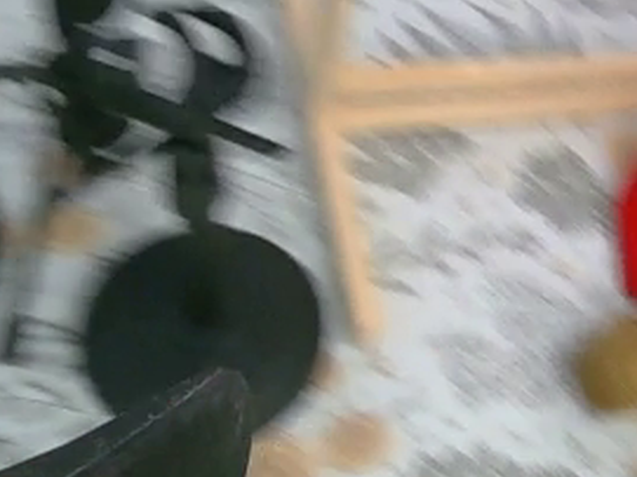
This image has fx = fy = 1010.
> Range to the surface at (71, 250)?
52.8 cm
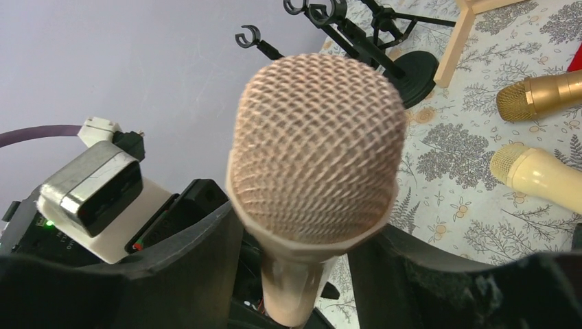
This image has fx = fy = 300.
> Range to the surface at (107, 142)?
16.4 cm
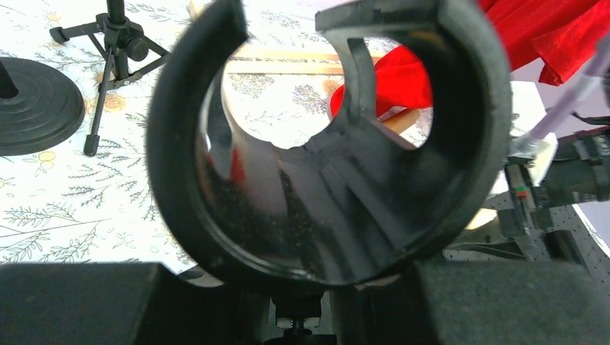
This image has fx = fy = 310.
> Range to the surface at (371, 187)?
7.9 cm
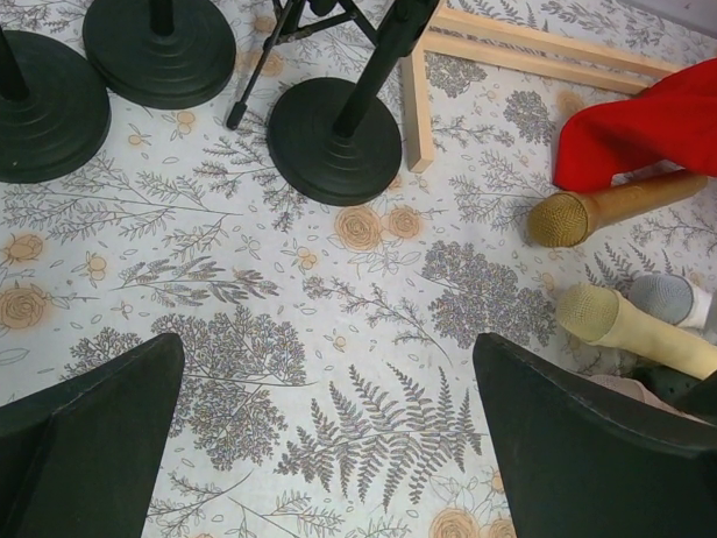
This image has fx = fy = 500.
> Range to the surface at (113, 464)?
9.9 cm
